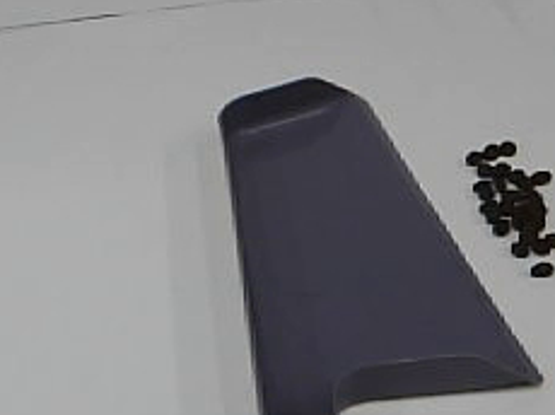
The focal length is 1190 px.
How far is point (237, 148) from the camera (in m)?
0.555
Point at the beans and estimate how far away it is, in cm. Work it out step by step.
Position in the image: (517, 206)
Edges: (483, 220), (546, 202)
Span in the image = √((546 − 483)² + (220 − 202)²) = 66 px
True span ≈ 2.9 cm
Distance = focal length × true span / span in the image = 1190 × 2.9 / 66 = 52.3 cm
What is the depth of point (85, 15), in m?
0.639
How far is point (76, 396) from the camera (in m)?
0.467
